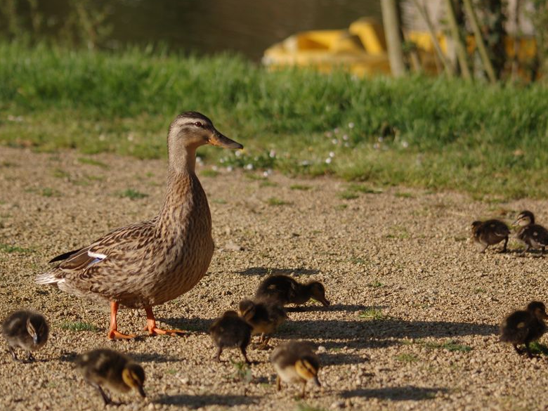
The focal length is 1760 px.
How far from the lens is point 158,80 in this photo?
26.7 m

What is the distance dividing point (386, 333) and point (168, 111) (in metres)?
13.4

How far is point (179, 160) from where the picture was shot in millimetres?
12693

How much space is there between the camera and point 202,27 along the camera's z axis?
52.3 meters

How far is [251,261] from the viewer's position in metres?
15.5

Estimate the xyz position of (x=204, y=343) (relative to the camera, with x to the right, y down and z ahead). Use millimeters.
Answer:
(-479, 957, 12169)

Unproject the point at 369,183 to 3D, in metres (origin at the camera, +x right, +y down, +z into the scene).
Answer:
(1.11, -0.25, 20.55)

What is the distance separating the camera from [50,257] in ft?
50.9

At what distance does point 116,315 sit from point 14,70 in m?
15.0

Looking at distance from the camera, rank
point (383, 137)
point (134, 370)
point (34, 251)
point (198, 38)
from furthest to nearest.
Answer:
point (198, 38) > point (383, 137) > point (34, 251) > point (134, 370)

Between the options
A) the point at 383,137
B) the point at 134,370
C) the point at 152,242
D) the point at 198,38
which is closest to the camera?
the point at 134,370

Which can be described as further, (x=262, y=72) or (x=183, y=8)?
(x=183, y=8)

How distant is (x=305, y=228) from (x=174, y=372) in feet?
20.7

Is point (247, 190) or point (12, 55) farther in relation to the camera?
point (12, 55)

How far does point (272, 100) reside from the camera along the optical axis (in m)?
25.2

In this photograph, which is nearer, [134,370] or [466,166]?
[134,370]

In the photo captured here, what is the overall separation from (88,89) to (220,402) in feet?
55.3

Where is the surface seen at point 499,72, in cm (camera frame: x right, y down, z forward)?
(362, -213, 2825)

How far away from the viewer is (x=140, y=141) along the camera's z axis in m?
23.5

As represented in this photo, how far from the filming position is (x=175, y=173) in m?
12.6

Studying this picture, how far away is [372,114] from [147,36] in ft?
87.9

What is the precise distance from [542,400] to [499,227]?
205 inches

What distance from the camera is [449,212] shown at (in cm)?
1854
